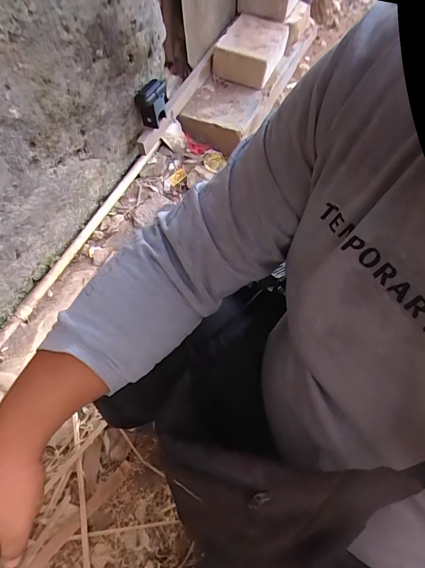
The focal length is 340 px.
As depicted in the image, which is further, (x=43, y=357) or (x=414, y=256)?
(x=43, y=357)

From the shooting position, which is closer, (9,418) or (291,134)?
(291,134)

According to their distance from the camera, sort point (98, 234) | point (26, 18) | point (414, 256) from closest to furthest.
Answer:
point (414, 256)
point (26, 18)
point (98, 234)

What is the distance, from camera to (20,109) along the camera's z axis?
26.54 inches

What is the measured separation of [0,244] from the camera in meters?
0.732

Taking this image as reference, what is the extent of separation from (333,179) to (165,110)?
1011 mm

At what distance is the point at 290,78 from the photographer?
1.516m

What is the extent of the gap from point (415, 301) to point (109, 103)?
950 millimetres

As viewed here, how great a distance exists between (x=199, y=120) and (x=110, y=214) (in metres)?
0.478

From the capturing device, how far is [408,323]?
0.226m

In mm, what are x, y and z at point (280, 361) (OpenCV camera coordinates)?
(72, 81, 364)

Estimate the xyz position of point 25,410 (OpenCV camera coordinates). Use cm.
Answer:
(-16.5, 11.1, 30.5)

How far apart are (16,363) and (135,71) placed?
85.4 centimetres

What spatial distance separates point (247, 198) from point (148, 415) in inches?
11.91

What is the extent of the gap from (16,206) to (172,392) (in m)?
0.596

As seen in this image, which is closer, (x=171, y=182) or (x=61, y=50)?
(x=61, y=50)

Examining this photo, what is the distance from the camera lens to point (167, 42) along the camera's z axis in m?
1.154

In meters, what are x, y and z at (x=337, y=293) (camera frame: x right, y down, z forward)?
(0.094, 0.007, 0.260)

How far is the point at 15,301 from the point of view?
32.86 inches

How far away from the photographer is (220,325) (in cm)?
42.2

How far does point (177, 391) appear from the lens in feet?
1.236

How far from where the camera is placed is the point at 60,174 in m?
0.828

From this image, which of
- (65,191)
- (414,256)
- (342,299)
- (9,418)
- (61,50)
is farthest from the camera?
(65,191)
